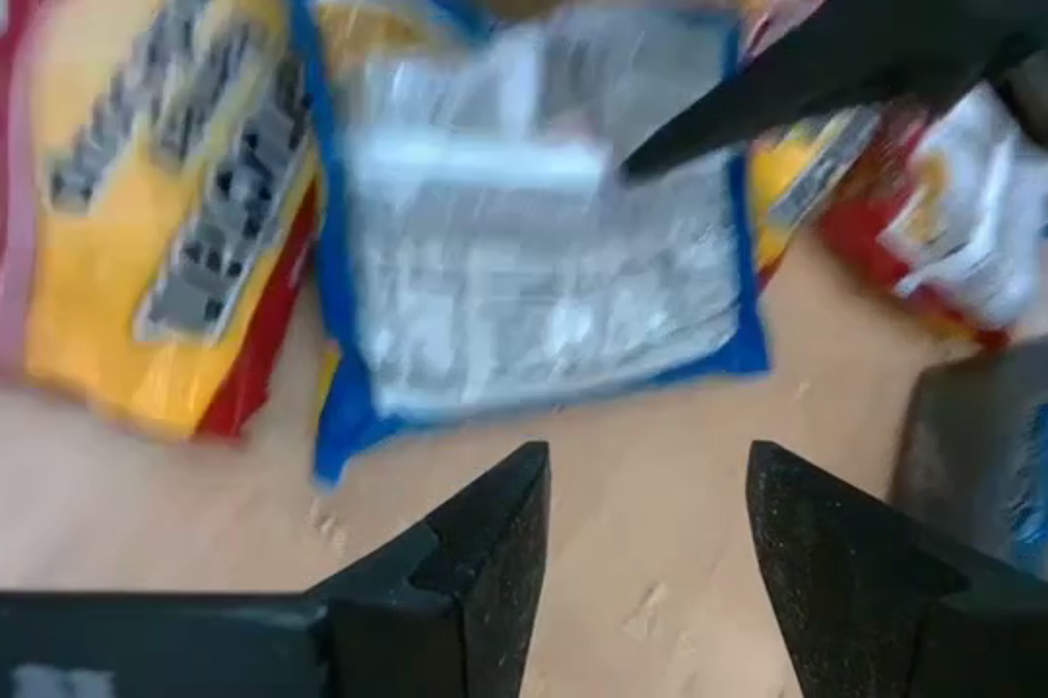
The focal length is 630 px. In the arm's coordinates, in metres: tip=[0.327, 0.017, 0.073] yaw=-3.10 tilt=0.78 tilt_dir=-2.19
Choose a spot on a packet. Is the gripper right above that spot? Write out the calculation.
Packet: at (140, 200)
Where the gripper would land: (478, 482)
Offset right in the image ≈ -0.083 m
Offset up in the image ≈ 0.047 m
Image right, in the arm's axes = (cos(yaw), sin(yaw)) = (cos(-3.10), sin(-3.10)) = (-0.999, -0.042)
Image up, in the arm's axes = (-sin(yaw), cos(yaw)) = (0.042, -0.999)
Move = offset right × image right + offset up × image up = -0.083 × (-0.999, -0.042) + 0.047 × (0.042, -0.999) = (0.085, -0.043) m
Goal = tip + move = (0.327, 0.017) + (0.085, -0.043) = (0.412, -0.026) m
Length of the move = √(0.085² + (-0.043)²) = 0.095 m
Lined up (within 0.02 m)? 0.095 ≥ 0.02, so no
